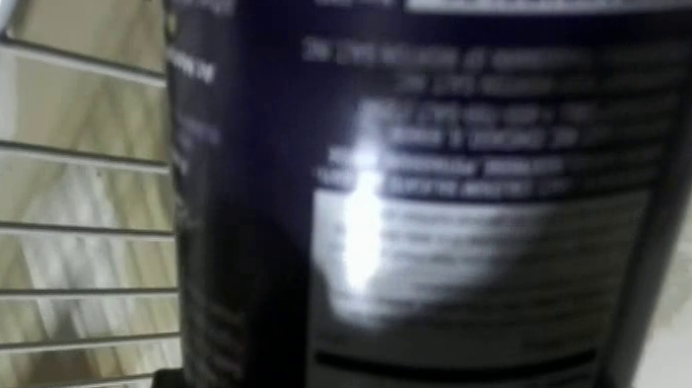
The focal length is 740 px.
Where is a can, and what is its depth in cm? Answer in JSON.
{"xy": [444, 88], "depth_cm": 8.3}
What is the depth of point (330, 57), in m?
0.09
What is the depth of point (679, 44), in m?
0.09
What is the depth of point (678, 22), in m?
0.08
